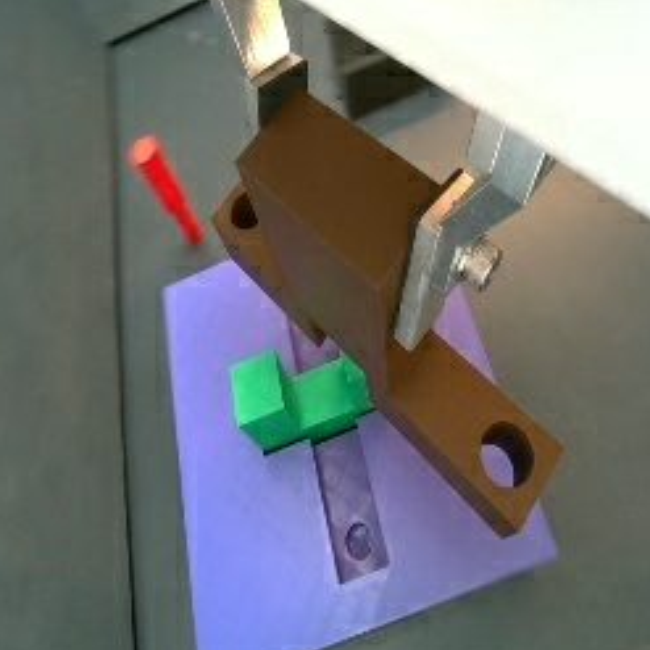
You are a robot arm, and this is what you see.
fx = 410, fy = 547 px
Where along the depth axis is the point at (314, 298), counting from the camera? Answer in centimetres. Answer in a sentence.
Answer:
From the look of it, the point at (314, 298) is 18.1 centimetres from the camera.
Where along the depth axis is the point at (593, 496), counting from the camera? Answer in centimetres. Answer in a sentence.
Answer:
From the look of it, the point at (593, 496) is 30.1 centimetres from the camera.
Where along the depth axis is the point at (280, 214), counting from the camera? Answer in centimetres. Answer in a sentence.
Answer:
From the look of it, the point at (280, 214) is 14.6 centimetres from the camera.
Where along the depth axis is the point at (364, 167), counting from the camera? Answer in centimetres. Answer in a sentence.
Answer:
From the look of it, the point at (364, 167) is 13.8 centimetres from the camera.
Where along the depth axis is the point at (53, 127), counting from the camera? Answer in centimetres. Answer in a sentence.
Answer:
From the look of it, the point at (53, 127) is 44.3 centimetres from the camera.
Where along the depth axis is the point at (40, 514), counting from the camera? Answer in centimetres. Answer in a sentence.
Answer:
From the look of it, the point at (40, 514) is 30.6 centimetres from the camera.
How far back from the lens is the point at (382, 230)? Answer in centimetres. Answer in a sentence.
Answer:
Along the camera's viewing axis, the point at (382, 230) is 12.8 centimetres out.
